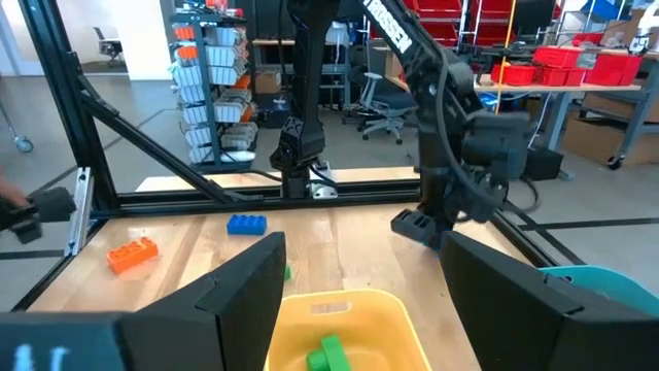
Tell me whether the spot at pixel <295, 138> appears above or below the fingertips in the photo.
above
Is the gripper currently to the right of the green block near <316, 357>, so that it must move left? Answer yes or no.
yes
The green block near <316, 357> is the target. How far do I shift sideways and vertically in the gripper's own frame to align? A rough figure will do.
left 26 millimeters; down 232 millimeters
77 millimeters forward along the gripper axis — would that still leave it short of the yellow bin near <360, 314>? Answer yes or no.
yes
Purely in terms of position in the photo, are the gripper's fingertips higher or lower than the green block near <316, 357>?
higher
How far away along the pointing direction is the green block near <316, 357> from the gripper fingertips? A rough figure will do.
165 millimeters
